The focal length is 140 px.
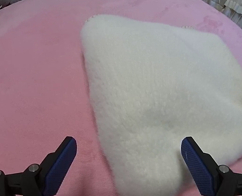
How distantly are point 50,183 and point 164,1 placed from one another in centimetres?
69.5

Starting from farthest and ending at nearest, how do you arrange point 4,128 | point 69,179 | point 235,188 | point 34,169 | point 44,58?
point 44,58 > point 4,128 > point 69,179 > point 34,169 > point 235,188

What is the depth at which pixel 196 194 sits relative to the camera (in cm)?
13.5

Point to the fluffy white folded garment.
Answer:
(165, 95)

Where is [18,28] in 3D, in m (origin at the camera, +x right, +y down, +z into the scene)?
(-0.420, -0.283, 0.432)

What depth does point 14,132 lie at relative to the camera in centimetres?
18.2

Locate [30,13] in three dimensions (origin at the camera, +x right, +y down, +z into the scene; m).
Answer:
(-0.461, -0.426, 0.530)

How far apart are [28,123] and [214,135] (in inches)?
10.26

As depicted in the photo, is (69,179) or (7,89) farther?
(7,89)

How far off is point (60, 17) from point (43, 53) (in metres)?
0.228

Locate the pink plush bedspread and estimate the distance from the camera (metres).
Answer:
(10, 86), 0.235 metres

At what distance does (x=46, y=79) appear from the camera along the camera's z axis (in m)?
0.244

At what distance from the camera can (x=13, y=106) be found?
0.209 metres

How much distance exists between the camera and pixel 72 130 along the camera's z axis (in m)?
0.190

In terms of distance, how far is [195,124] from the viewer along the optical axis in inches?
5.81

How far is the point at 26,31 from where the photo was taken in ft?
1.325

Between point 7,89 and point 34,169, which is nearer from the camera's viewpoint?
point 34,169

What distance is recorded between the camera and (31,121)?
19.5 centimetres

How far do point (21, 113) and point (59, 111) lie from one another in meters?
0.075
